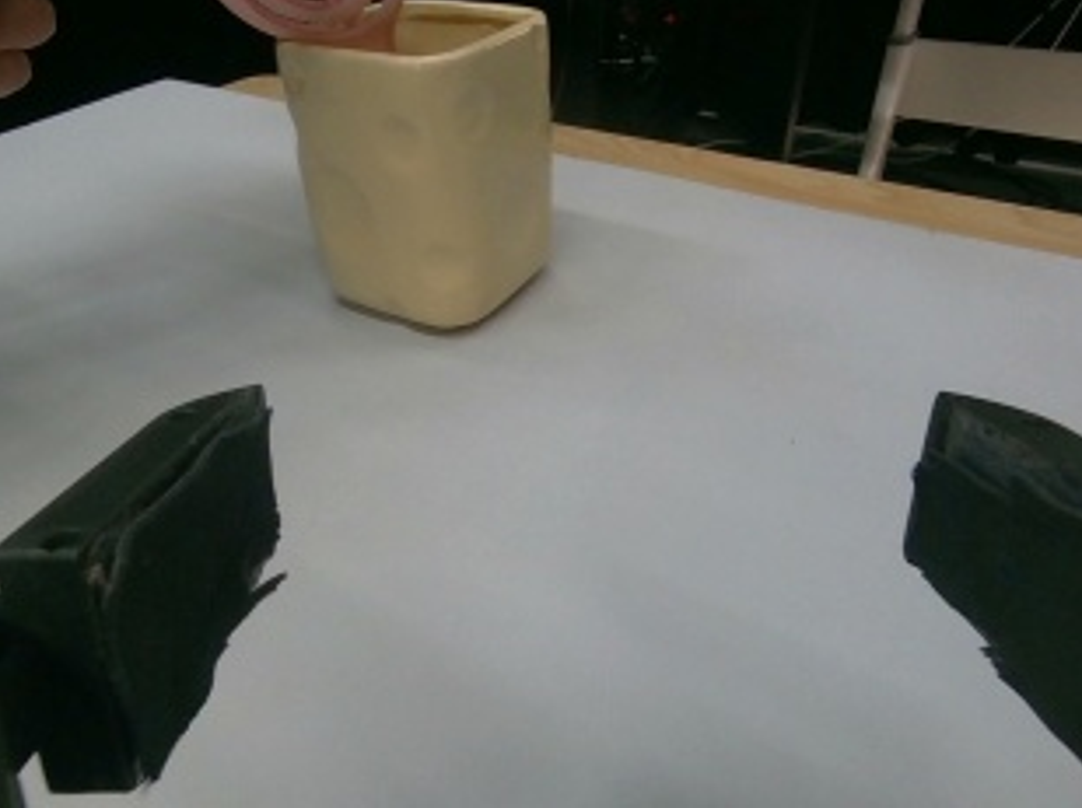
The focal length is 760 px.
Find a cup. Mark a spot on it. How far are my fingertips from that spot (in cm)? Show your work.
Where the fingertips would meet: at (573, 432), depth ≈ 11.2 cm
Cup: at (428, 162), depth ≈ 26.4 cm
Ahead = object depth - fingertip depth = 26.4 - 11.2 = 15.2 cm
Right of the fingertips ≈ -3.8 cm
Down from the fingertips ≈ -8.5 cm
Straight-line distance = sqrt(ahead^2 + right^2 + down^2) = sqrt(15.2^2 + (-3.8)^2 + (-8.5)^2) = 17.8 cm
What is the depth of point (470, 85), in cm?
25.8
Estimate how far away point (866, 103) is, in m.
1.593
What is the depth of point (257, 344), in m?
0.319
